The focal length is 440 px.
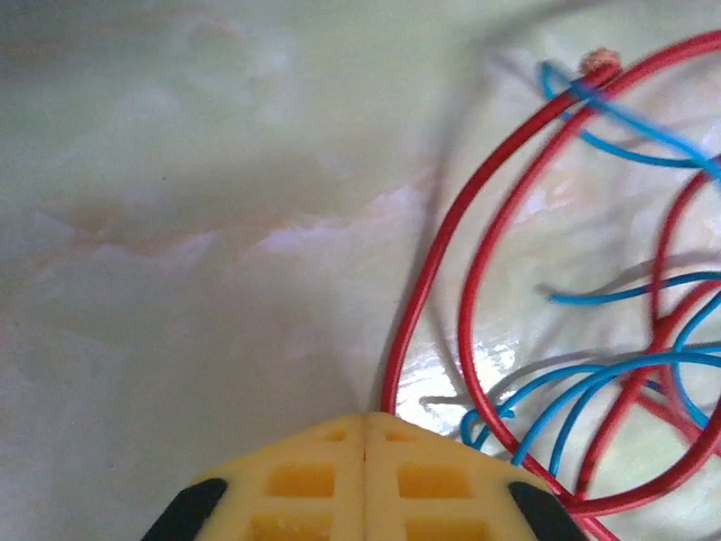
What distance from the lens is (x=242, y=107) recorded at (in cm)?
8.4

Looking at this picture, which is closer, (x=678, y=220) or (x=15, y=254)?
(x=15, y=254)

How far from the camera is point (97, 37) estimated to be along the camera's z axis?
0.077 meters

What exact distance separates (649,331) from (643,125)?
0.051 m

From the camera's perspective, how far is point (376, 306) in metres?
0.094

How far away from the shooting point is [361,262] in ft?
0.302

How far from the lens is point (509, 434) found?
0.101m

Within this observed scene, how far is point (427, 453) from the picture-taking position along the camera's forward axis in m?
0.072

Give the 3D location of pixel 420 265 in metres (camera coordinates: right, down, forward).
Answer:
(0.013, -0.001, 0.095)

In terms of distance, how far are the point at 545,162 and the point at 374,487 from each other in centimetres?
7.6

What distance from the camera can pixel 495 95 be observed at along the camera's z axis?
9.6 cm

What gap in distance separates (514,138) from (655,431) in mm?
84

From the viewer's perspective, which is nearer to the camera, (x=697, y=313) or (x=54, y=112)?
(x=54, y=112)

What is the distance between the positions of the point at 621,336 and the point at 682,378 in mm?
23

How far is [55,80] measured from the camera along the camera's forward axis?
7.6 cm

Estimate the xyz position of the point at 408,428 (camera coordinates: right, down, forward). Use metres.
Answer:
(0.009, 0.029, 0.082)

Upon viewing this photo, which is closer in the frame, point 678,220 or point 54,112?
point 54,112
